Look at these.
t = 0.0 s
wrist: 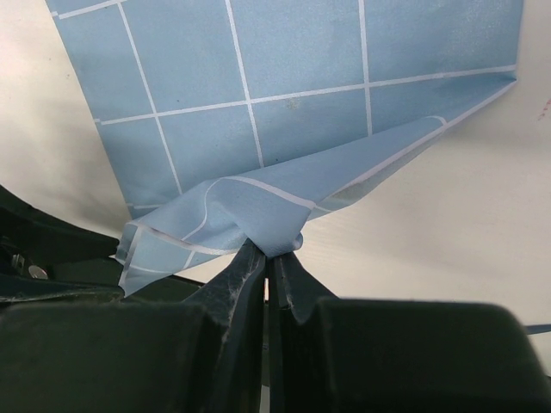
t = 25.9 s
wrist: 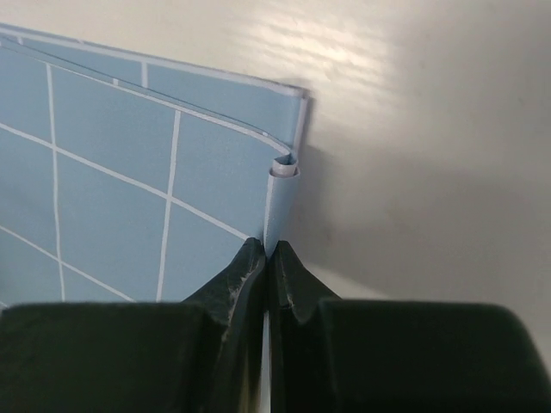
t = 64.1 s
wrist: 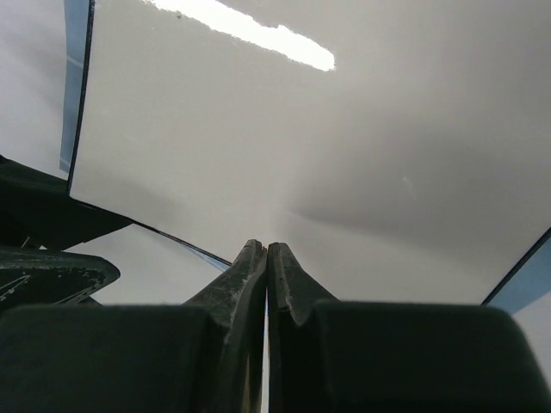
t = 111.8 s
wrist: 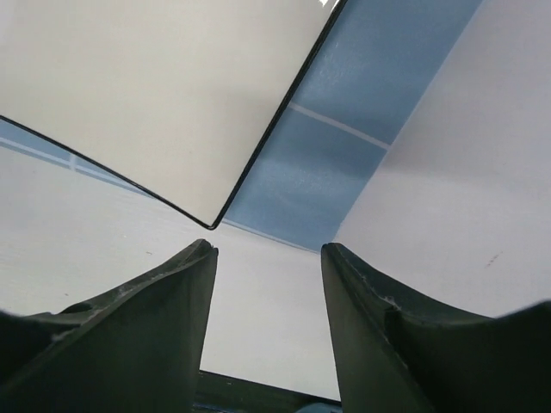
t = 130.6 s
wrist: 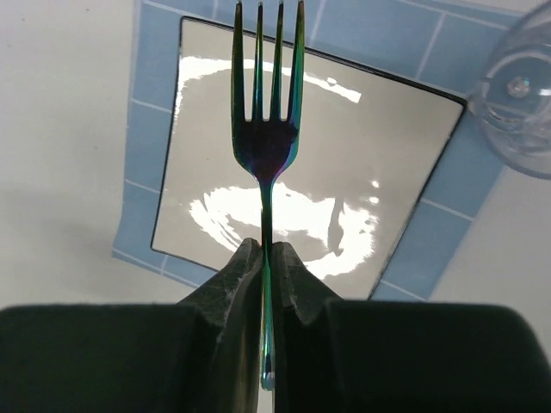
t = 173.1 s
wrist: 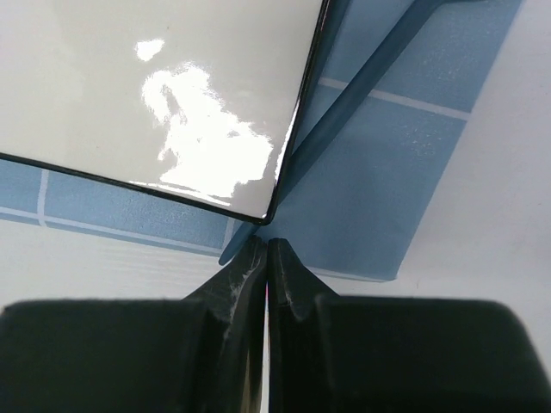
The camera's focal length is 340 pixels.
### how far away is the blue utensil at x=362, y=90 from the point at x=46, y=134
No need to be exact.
about 12 cm

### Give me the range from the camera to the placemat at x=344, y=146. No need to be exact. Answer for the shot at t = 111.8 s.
about 18 cm

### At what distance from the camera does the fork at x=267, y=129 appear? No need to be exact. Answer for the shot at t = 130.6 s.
about 12 cm

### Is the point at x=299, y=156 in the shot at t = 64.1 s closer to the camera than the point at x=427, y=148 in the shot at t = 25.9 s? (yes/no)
no

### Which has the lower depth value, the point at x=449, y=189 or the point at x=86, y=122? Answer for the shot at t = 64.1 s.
the point at x=449, y=189

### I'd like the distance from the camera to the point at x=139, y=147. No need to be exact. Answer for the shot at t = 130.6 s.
about 33 cm

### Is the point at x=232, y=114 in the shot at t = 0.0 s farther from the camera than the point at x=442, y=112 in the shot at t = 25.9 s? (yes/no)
yes

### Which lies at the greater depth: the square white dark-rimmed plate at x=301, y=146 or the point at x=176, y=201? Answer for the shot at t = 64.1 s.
the point at x=176, y=201

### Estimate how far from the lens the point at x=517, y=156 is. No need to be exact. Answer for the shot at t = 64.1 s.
about 13 cm

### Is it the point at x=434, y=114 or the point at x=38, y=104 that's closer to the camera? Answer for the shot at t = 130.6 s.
the point at x=434, y=114

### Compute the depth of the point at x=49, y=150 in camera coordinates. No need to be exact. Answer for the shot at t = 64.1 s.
about 29 cm

